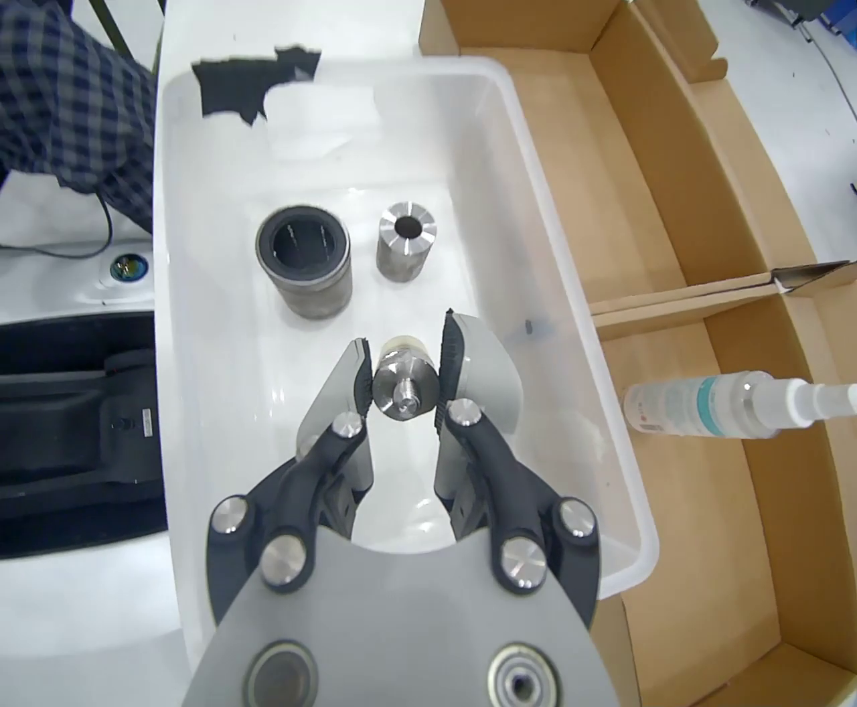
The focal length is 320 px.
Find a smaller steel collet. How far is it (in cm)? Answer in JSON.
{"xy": [406, 242], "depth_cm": 20.7}
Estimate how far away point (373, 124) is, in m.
0.211
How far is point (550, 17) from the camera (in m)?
0.298
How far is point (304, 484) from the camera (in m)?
0.072
